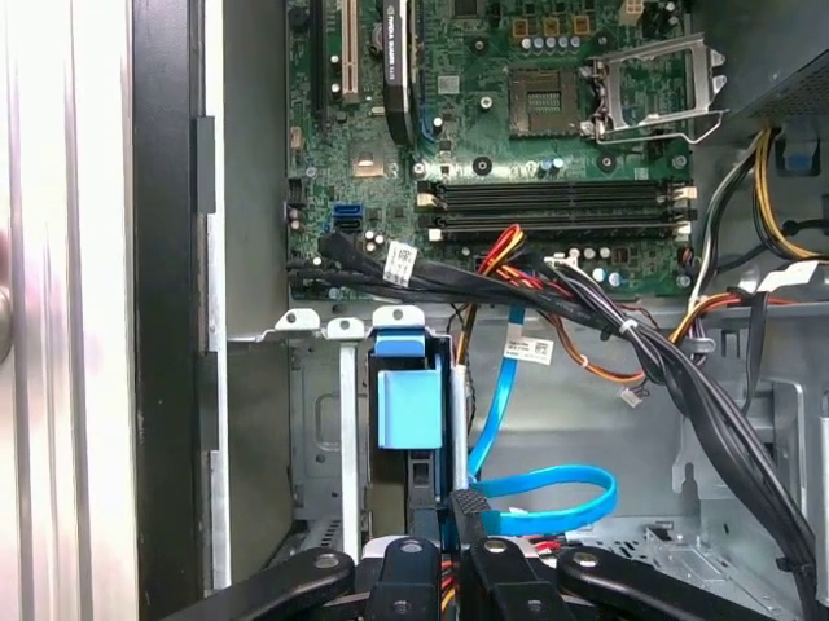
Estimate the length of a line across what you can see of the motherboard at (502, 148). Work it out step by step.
Real size ≈ 24.0 cm
Endpoints: (290, 148), (688, 148)
Size in the image = 688 − 290 = 398 px
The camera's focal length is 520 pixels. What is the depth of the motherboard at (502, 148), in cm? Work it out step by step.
Distance = focal length × real size ÷ size in the image = 520 × 24.0 ÷ 398 = 31.4 cm
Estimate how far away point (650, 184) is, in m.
0.301
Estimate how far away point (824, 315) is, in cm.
20.2
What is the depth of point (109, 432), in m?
0.339
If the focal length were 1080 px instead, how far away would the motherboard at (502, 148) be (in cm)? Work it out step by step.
Distance = focal length × real size ÷ size in the image = 1080 × 24.0 ÷ 398 = 65.1 cm
